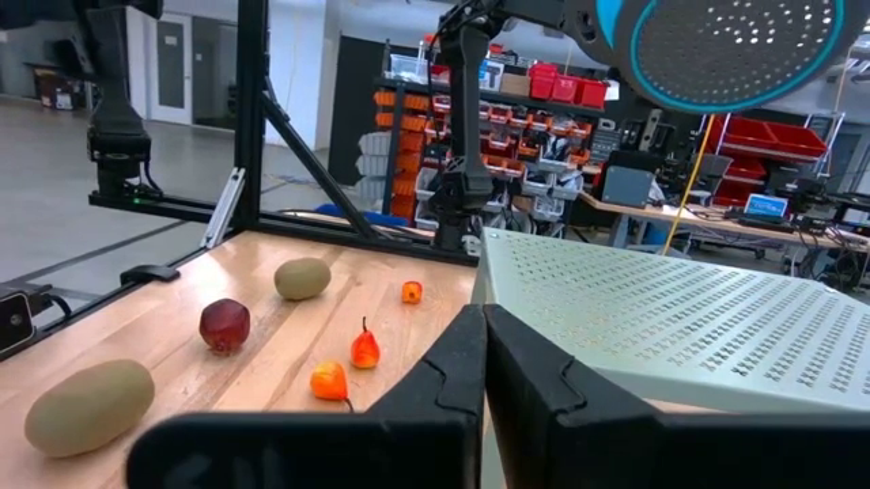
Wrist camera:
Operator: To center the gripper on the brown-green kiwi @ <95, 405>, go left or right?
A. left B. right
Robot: A. left
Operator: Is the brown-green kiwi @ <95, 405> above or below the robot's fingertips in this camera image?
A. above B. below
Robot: B. below
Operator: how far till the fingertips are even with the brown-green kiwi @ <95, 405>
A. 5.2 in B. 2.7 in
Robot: A. 5.2 in
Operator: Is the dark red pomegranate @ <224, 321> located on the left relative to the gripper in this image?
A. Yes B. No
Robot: A. Yes
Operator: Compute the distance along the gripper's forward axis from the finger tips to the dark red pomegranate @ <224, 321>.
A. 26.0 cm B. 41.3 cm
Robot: A. 26.0 cm
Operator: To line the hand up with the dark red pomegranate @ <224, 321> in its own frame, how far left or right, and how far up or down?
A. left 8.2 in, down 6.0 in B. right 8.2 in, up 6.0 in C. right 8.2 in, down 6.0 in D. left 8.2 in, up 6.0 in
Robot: A. left 8.2 in, down 6.0 in
